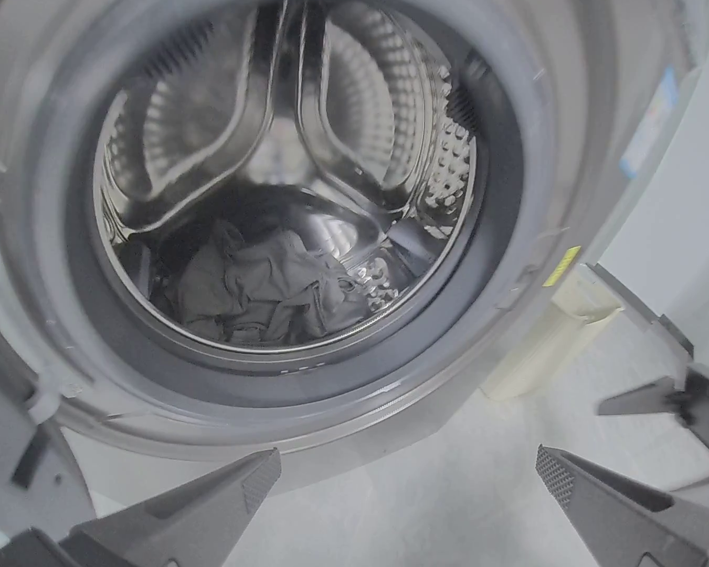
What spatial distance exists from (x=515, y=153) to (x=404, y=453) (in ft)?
1.925

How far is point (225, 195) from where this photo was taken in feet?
1.213

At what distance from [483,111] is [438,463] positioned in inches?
24.84

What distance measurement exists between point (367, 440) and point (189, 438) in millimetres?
261

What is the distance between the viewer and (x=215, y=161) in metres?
0.337

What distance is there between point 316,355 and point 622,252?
251.6 cm

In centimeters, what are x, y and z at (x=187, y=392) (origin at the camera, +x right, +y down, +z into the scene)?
(-13.5, 8.1, 19.1)

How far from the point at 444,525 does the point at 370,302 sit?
474mm

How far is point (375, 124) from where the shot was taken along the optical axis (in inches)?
15.55

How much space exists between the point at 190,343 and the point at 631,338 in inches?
79.65

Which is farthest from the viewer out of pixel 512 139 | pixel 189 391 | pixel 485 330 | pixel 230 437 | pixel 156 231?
pixel 156 231

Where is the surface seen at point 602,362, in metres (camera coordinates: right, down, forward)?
(1.105, 0.334, 0.872)

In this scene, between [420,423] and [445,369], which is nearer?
[445,369]

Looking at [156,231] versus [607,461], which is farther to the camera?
[607,461]

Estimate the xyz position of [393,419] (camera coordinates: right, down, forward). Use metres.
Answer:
(0.052, 0.194, 0.358)

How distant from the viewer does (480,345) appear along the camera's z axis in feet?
1.017

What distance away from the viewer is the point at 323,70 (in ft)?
1.030

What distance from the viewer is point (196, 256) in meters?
0.314

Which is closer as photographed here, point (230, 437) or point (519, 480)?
point (230, 437)

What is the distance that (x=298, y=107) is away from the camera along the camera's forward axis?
1.070ft

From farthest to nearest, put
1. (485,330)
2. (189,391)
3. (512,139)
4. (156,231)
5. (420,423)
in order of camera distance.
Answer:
1. (420,423)
2. (156,231)
3. (485,330)
4. (189,391)
5. (512,139)

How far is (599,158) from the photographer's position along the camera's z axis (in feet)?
0.537

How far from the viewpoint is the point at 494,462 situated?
510 millimetres
